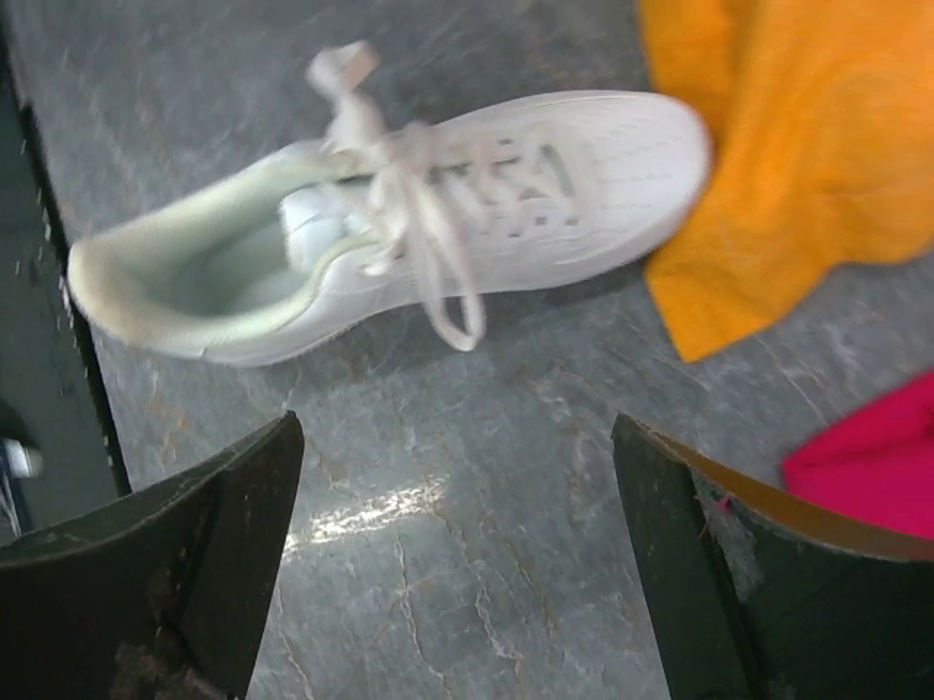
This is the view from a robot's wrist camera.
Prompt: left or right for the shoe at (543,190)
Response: right

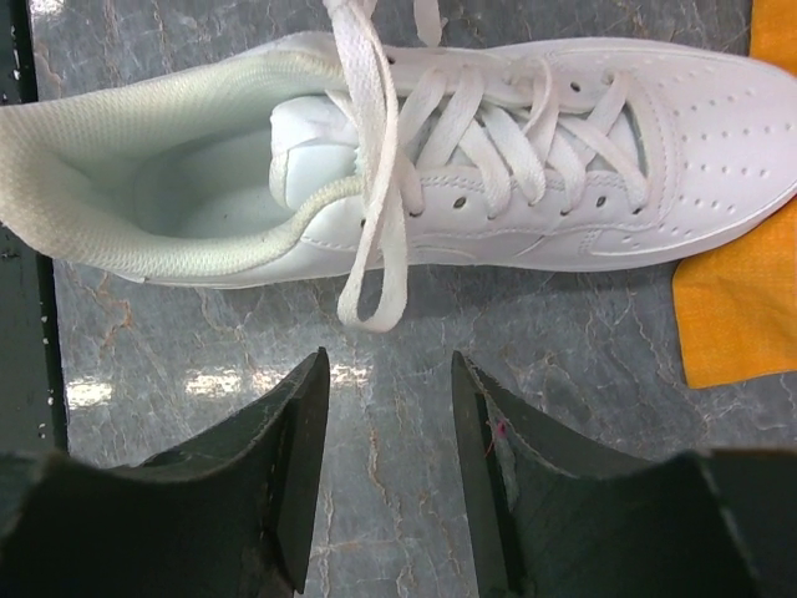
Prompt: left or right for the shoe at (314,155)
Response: left

